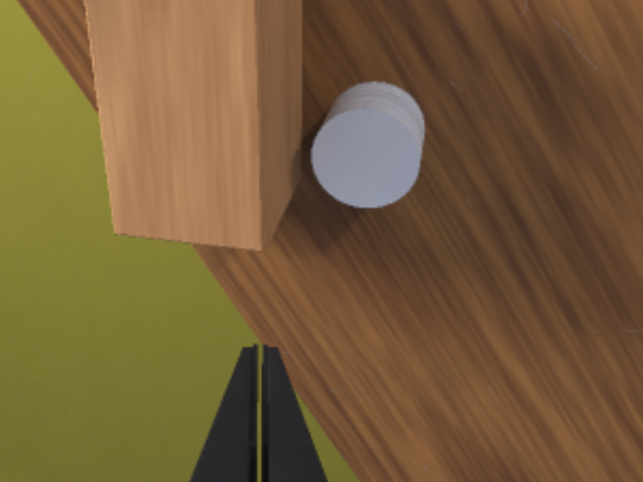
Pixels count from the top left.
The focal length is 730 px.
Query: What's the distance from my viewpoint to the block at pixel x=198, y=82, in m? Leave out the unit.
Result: 0.222
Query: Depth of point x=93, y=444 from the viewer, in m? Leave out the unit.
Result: 1.595
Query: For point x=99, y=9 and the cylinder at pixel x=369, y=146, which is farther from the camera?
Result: cylinder at pixel x=369, y=146
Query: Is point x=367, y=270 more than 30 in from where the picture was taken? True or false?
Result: False
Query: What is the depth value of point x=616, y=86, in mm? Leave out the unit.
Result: 266
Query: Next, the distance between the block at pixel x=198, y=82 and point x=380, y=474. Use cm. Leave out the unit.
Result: 24.2
